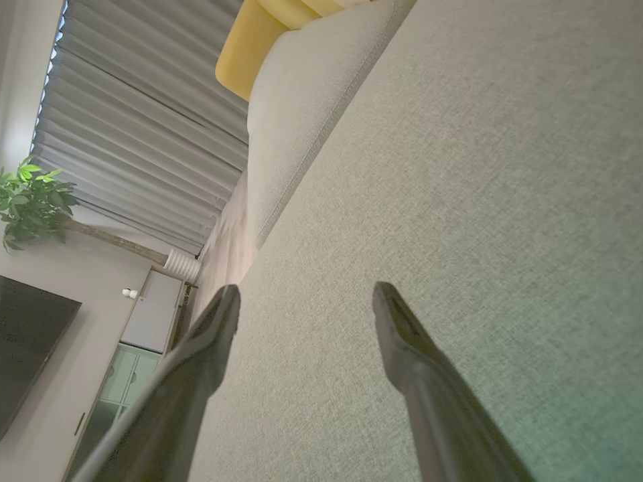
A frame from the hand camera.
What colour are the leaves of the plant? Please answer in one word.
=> Green
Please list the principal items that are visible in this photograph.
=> The photograph shows a fabric-covered surface, a yellow padded object, a pleated curtain, a leafy plant, a dark screen, a cabinet and two gripper fingers.
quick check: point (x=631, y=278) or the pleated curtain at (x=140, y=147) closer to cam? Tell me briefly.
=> Point (x=631, y=278), by the look of it.
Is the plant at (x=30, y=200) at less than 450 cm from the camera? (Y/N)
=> Y
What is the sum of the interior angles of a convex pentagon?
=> The interior angles of a convex pentagon sum to 540 degrees.
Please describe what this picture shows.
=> The picture shows a tilted view of a room, seen past two dark gripper fingers held close to a light fabric surface, with a curtain, a plant and a cabinet in the background.
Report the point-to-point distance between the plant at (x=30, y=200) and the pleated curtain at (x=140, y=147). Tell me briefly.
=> About 120.5 cm, straight-line.
